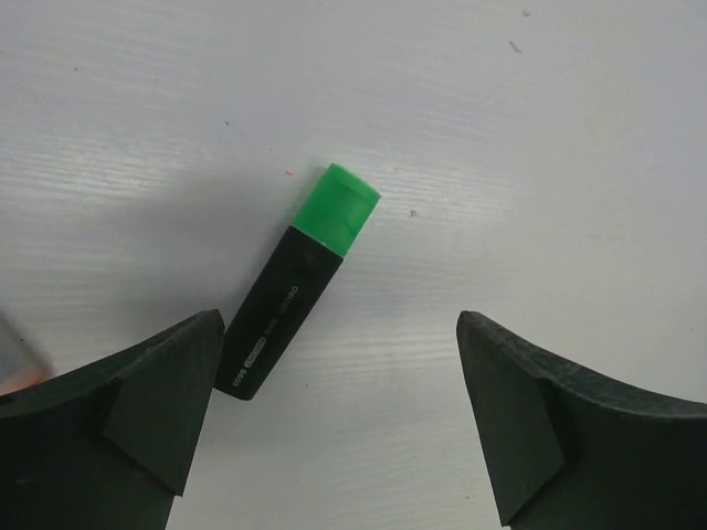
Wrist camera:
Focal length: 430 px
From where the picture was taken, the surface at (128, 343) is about 168 mm away.
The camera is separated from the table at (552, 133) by 229 mm.
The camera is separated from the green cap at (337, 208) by 179 mm.
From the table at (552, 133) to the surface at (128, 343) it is 228 mm.
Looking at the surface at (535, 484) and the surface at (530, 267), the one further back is the surface at (530, 267).
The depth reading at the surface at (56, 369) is 160 mm.
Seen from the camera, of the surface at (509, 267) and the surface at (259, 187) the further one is the surface at (509, 267).
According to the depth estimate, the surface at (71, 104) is 151 mm from the camera.
